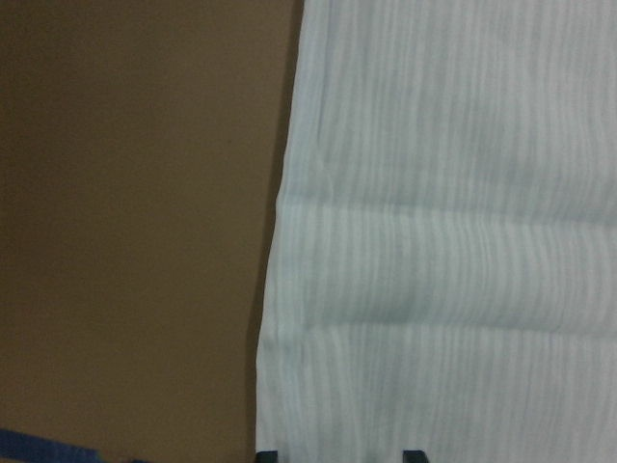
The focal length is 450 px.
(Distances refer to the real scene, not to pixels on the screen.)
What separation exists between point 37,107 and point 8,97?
0.010 metres

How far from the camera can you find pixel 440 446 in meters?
0.164

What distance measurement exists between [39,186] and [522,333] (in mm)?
180

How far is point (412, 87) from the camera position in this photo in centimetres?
16.0

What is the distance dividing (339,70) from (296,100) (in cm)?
1.9

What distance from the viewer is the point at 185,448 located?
160mm

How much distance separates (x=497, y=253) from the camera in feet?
0.533

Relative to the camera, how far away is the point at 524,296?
0.163 metres

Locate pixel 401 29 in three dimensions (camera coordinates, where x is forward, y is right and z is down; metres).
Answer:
(0.159, 0.033, -0.073)

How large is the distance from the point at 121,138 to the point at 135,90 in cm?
1.7

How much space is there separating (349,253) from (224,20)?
0.093m

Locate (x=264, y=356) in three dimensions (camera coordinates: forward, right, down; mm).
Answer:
(156, -15, 42)

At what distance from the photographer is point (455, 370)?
0.538 ft

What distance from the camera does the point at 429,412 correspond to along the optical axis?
16.3 centimetres

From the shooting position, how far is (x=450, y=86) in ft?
0.528

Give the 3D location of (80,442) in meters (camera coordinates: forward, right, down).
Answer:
(0.158, -0.081, 0.074)

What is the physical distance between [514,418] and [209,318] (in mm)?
118

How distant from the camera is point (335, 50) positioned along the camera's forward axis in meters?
0.158
